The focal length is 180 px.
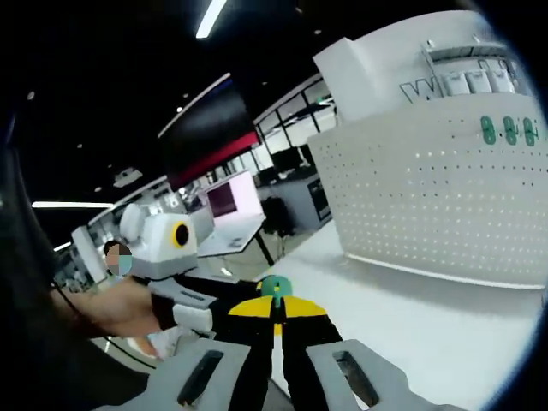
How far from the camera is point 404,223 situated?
1.062 ft

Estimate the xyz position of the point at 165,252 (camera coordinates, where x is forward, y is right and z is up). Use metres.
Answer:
(0.145, -0.105, -0.038)

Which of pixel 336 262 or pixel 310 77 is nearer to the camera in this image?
pixel 336 262

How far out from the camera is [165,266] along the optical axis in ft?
0.472

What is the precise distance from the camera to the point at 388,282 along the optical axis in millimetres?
360

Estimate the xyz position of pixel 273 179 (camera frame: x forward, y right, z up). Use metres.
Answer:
(3.051, -0.059, 0.549)

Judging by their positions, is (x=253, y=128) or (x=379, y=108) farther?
(x=379, y=108)

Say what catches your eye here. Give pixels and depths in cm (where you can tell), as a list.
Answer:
- round white table (445, 325)
- hook assembly (274, 286): 12.7 cm
- white pegboard (437, 197)

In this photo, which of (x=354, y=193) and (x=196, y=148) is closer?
(x=354, y=193)

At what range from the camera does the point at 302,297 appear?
0.446 meters

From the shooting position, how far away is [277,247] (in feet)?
8.667

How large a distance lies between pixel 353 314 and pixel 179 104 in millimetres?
3505

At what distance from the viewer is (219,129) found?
66.6 centimetres

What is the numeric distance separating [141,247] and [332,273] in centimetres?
47.9

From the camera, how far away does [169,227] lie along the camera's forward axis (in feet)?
0.496

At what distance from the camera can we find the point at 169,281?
5.61 inches

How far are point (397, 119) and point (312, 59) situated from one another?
130.75 inches

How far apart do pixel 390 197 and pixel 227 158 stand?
61.5 cm
